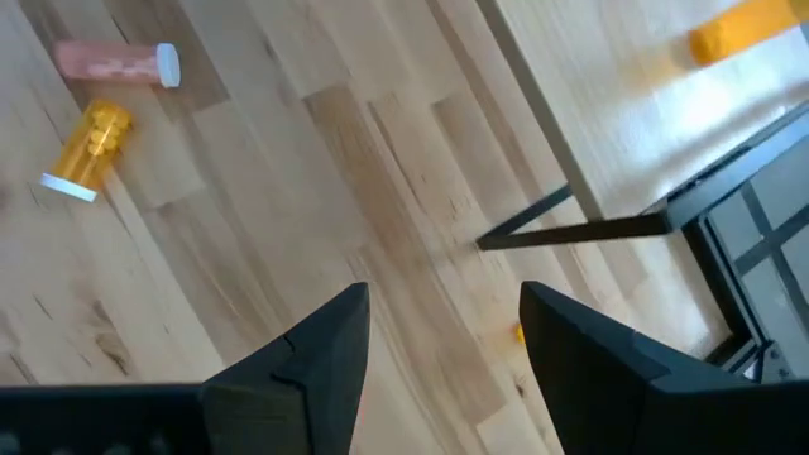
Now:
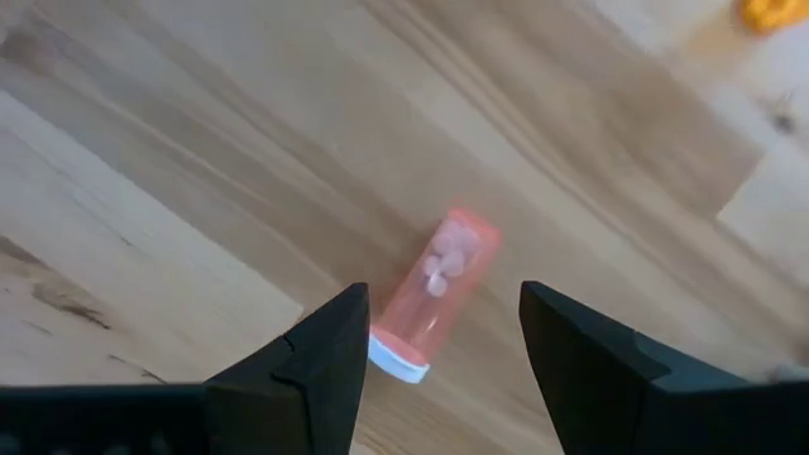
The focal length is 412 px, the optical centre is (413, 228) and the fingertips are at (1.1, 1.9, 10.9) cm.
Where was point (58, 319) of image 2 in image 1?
[102, 359]
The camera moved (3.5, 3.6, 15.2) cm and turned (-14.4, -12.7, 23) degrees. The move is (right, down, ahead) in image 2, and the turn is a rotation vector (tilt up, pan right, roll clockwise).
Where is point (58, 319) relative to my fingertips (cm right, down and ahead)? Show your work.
Match in image 1: (102, 359)
Lens distortion: small
With the camera's turn undone = (102, 359) rotated by (14.4, 12.7, -23) degrees = (282, 320)
Disparity in x = 282 - 58 = 224 px
Pixels from centre = 282 - 413 = -131 px
Depth = (focal length · move right - pixels from centre · move ahead) / disparity = (412 · 3.5 - (-131) · 15.2) / 224 = (1442 - (-1991.2)) / 224 = 3433.2 / 224 = 15.3 cm
Right of the camera ≈ -13.4 cm
Down from the camera ≈ 3.4 cm
Offset = (right, down, depth) - fingertips = (-13.4, 3.4, 15.3) - (1.1, 1.9, 10.9) = (-14.5, 1.5, 4.4) cm
Between the fingers? no
